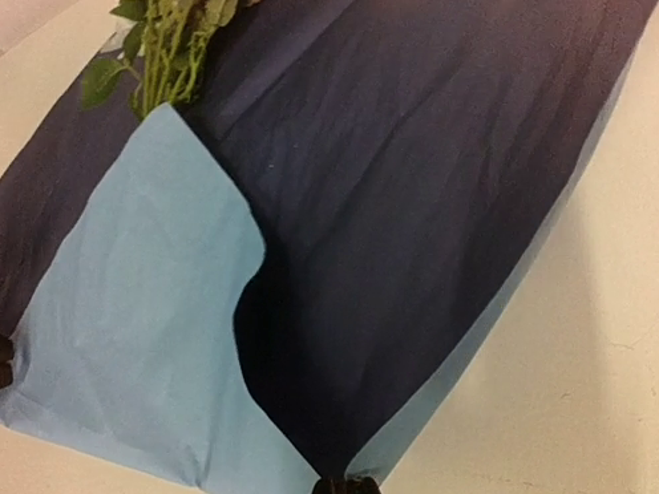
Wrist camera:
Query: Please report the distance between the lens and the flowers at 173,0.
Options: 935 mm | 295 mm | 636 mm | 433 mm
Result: 295 mm
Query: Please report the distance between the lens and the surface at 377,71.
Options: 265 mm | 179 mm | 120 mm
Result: 265 mm
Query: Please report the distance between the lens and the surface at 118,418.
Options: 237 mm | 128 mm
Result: 237 mm
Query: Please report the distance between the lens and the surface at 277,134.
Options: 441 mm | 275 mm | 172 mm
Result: 275 mm
